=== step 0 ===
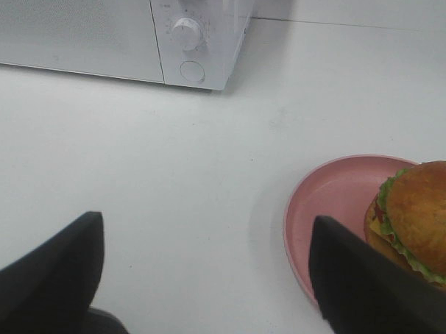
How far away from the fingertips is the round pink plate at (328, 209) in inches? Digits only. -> 12
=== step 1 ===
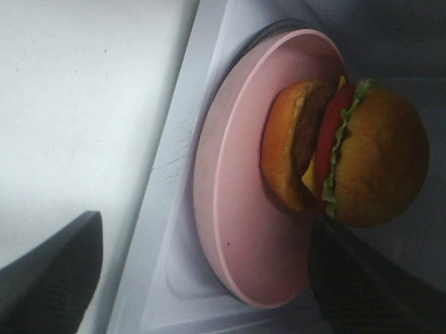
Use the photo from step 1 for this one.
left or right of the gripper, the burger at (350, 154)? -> right
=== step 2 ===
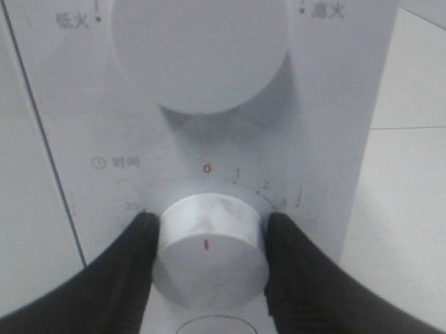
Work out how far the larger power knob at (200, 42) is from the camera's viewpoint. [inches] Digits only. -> 3
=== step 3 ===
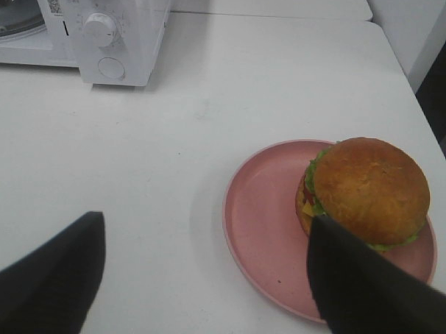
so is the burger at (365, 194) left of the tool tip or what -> nope
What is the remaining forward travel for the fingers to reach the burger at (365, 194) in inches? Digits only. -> 7
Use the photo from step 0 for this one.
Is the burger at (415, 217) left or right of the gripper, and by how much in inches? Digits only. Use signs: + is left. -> -6
